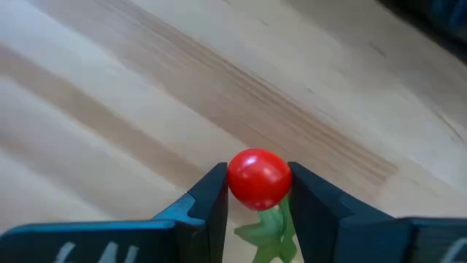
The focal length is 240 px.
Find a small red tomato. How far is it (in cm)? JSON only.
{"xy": [258, 171], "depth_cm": 9.0}
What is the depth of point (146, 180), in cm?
13.8
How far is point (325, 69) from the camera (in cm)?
12.2
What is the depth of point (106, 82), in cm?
13.1
